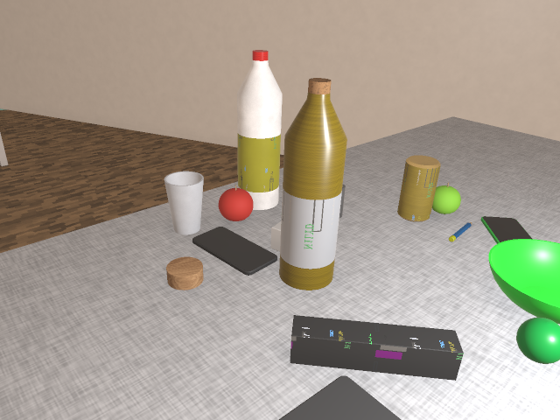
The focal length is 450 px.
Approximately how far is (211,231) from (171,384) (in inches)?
13.92

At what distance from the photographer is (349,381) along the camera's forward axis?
1.739 ft

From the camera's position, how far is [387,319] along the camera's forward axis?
0.649 meters

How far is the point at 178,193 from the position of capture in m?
0.797

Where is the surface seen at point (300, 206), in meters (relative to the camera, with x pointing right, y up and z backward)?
(0.029, 0.006, -0.643)

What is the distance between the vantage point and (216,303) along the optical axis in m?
0.668

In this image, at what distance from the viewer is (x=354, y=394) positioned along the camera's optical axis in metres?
0.513

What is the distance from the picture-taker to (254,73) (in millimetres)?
847

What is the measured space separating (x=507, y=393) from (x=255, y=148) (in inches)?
22.81

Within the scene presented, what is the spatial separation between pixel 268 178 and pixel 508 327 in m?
0.499

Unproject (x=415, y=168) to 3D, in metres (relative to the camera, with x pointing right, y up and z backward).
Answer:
(0.259, 0.080, -0.876)

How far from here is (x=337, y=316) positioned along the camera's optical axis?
651mm

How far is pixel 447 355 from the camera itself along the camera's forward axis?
0.536m

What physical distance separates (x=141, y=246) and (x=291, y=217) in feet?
1.000

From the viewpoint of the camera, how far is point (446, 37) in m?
2.655

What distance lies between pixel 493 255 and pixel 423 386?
28.3 centimetres

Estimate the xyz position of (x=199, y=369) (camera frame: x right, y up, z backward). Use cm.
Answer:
(-9.8, -19.5, -55.2)

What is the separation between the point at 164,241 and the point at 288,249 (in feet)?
0.856
